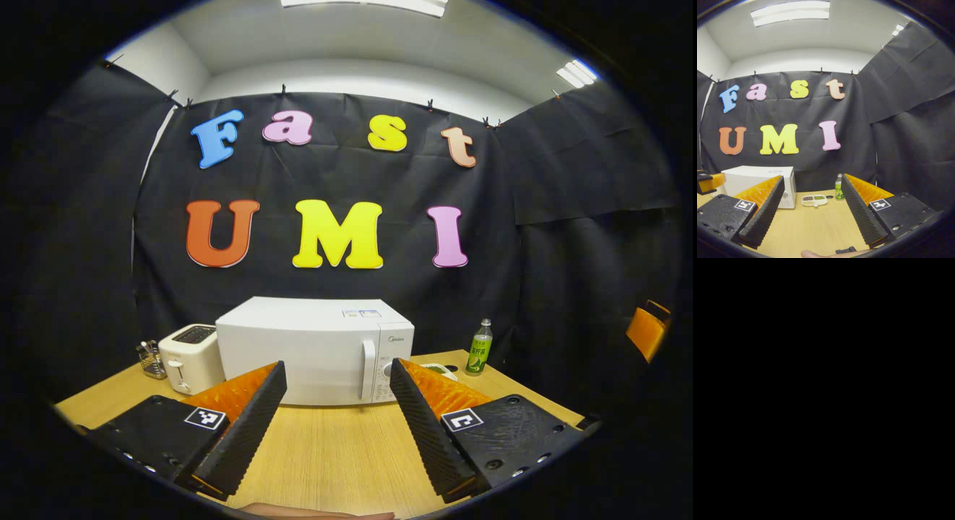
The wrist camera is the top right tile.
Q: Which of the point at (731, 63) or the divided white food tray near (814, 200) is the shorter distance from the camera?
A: the divided white food tray near (814, 200)
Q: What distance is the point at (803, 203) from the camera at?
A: ~0.558 metres
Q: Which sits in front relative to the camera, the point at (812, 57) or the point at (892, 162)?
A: the point at (892, 162)
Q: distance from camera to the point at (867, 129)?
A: ~1.083 metres
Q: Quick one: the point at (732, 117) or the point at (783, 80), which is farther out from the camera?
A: the point at (783, 80)
